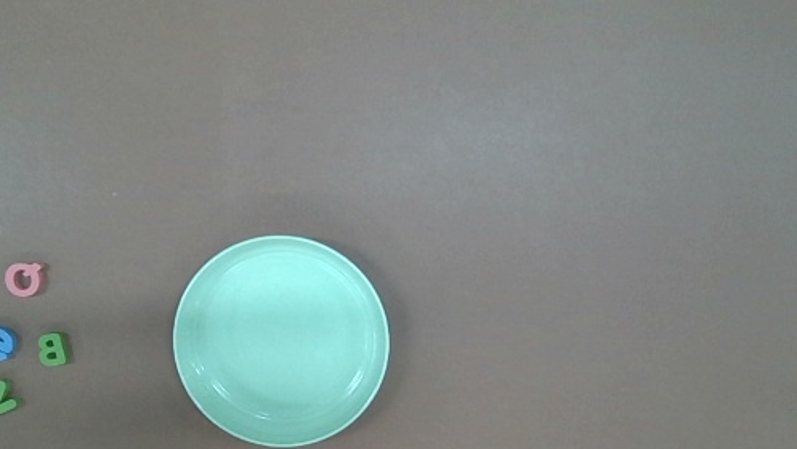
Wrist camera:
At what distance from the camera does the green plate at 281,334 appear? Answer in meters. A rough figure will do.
0.59 m
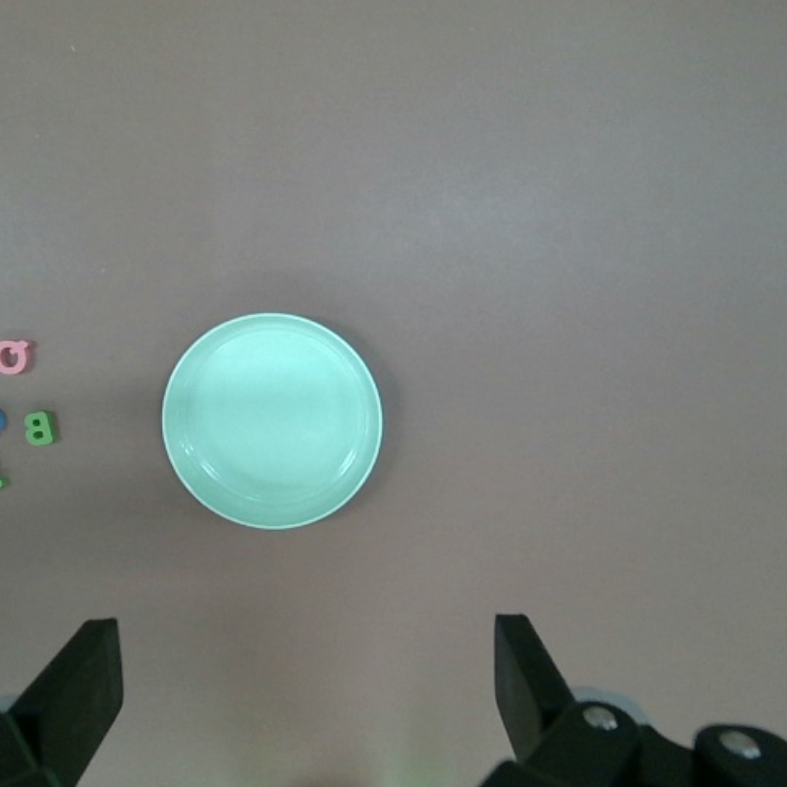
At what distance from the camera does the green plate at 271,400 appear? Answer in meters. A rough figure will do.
0.59 m
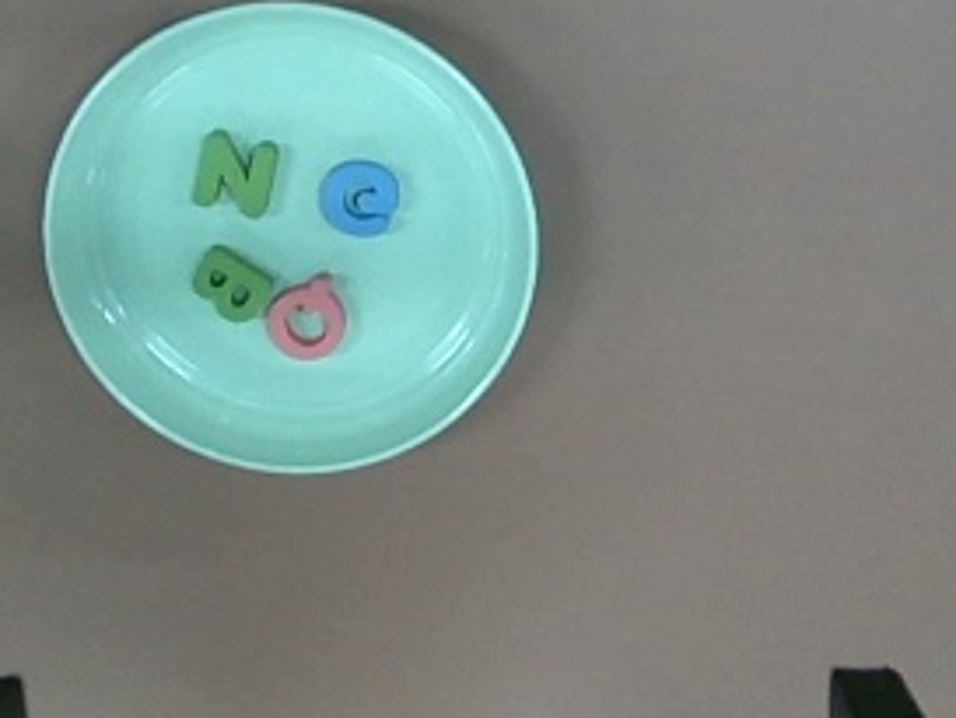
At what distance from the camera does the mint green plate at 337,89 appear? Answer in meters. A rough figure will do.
0.55 m
